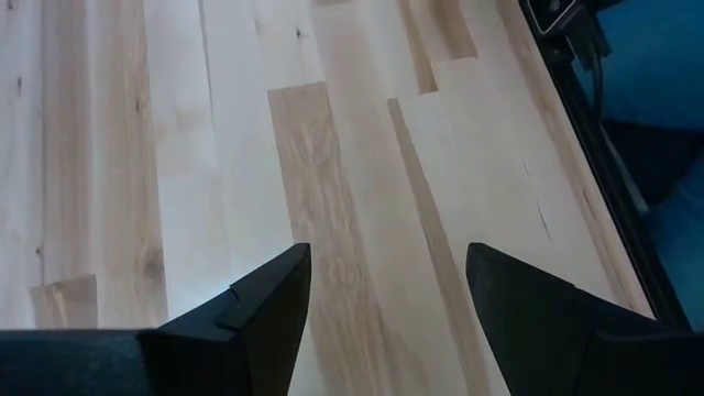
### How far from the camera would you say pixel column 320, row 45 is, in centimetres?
29.1

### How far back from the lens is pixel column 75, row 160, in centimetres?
25.3

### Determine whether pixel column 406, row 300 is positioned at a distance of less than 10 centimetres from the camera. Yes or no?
no

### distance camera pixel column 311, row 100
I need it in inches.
10.9

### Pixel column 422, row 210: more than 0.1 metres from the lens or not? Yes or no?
yes

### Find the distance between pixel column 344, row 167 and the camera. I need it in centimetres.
26.3

